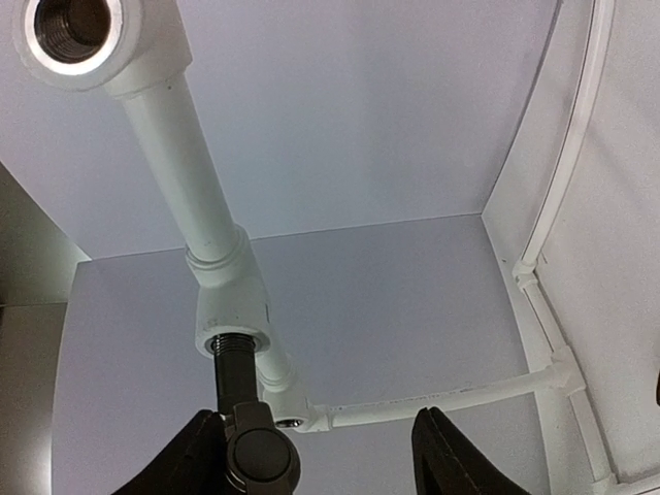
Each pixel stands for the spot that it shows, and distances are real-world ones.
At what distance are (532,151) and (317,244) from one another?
0.443 m

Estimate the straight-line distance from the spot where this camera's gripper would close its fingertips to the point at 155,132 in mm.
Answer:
106

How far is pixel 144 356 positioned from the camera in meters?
0.621

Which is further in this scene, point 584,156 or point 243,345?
point 584,156

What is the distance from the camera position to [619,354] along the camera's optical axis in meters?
0.301

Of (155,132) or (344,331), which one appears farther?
(344,331)

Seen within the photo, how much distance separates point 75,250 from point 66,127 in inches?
16.39

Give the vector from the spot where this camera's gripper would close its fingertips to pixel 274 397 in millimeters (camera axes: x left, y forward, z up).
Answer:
(37, 167, -65)

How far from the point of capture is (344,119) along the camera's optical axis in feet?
1.624

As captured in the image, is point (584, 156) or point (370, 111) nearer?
point (584, 156)

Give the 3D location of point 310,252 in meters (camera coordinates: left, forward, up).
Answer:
(0.024, 0.712, -0.008)

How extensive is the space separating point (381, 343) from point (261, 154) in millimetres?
379

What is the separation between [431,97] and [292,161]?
9.48 inches

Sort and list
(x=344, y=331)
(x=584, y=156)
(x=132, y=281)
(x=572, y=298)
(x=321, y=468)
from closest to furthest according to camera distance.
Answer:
(x=584, y=156)
(x=572, y=298)
(x=321, y=468)
(x=344, y=331)
(x=132, y=281)

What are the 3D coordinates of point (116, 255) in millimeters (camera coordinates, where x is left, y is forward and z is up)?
(493, 748, -17)

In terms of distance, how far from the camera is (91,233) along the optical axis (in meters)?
0.668

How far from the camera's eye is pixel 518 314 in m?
0.575

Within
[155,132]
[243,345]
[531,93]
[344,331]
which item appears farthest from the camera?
[344,331]

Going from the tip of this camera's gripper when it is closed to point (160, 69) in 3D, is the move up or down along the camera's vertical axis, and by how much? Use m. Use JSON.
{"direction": "up", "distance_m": 0.108}

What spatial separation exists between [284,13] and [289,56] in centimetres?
6.0

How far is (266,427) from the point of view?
3.71 inches

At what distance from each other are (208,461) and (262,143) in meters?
0.496

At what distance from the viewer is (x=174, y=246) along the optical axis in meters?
0.739

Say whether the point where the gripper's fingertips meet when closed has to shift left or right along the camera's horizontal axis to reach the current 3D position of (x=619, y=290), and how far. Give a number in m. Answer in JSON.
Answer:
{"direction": "right", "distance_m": 0.338}

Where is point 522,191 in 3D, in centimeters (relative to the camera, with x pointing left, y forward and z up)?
(-32.7, 51.4, 9.3)

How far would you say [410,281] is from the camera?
0.660m

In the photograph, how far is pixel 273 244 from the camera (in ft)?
2.390
